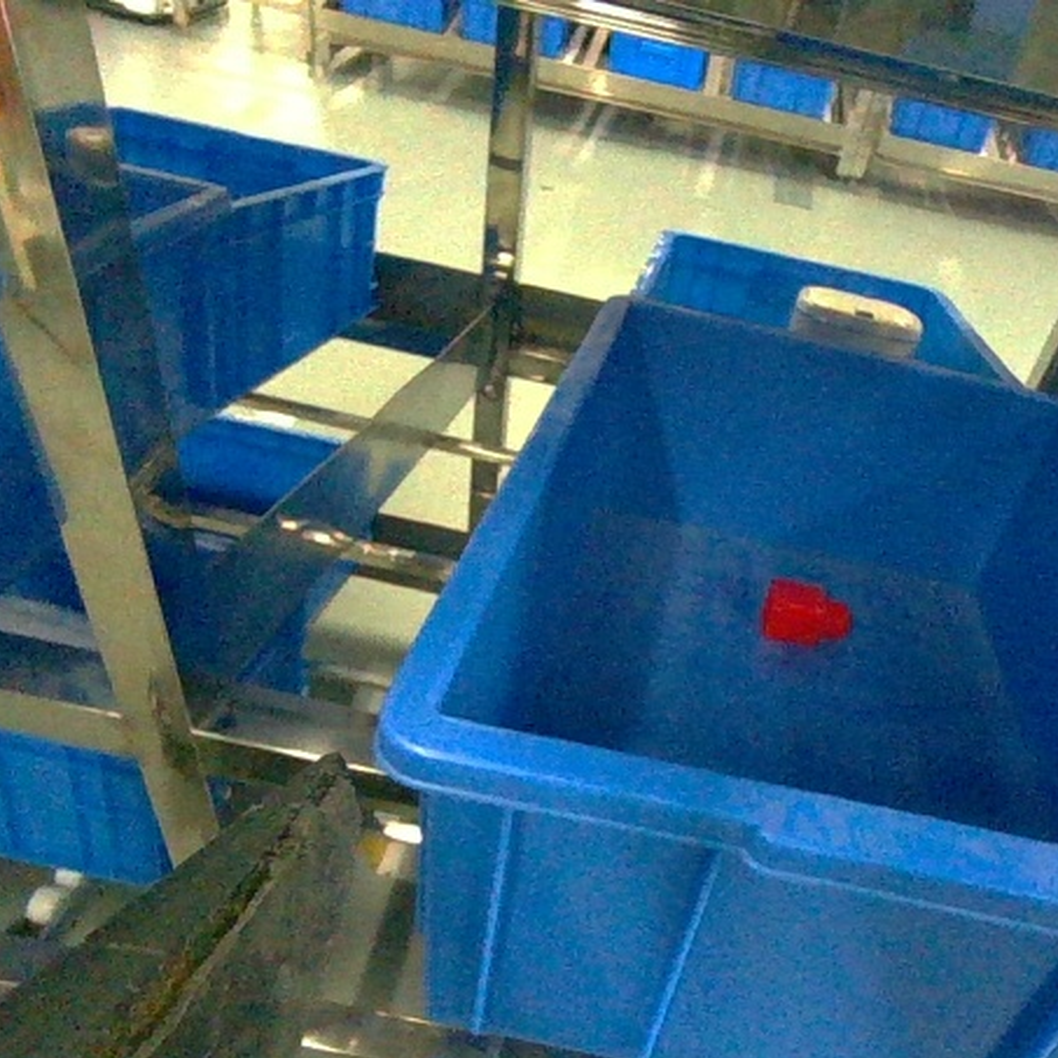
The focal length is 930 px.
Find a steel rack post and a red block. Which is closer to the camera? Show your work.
Steel rack post: at (75, 421), depth ≈ 36.0 cm
Red block: at (802, 613), depth ≈ 64.0 cm
Depths: 36.0 < 64.0
Closer: steel rack post
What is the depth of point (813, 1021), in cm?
33.4
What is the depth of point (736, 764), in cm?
55.3
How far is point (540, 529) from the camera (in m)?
0.425
